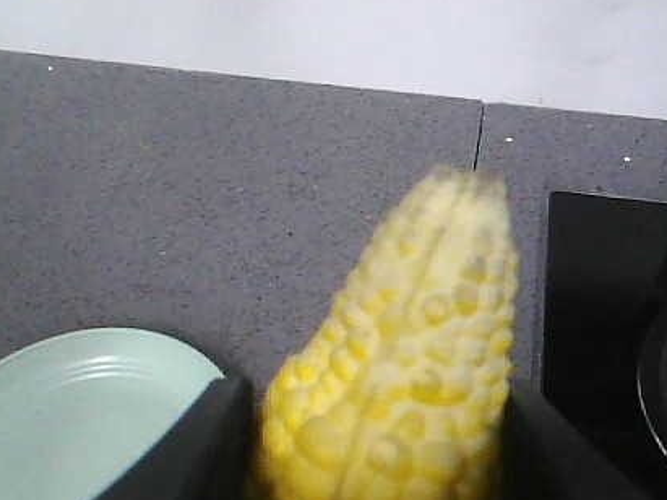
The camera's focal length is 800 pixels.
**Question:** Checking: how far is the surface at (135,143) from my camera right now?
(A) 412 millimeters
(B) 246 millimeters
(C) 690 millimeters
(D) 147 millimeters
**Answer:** (C) 690 millimeters

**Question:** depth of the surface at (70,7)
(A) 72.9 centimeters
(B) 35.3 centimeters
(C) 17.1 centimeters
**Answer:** (A) 72.9 centimeters

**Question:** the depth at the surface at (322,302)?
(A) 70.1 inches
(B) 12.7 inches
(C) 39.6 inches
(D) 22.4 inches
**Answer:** (D) 22.4 inches

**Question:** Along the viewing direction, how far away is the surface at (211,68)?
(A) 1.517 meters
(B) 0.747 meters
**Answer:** (B) 0.747 meters

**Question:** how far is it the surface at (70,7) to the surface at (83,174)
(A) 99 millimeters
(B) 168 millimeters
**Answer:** (B) 168 millimeters

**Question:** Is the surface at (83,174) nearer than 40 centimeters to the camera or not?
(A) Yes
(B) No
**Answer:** (B) No

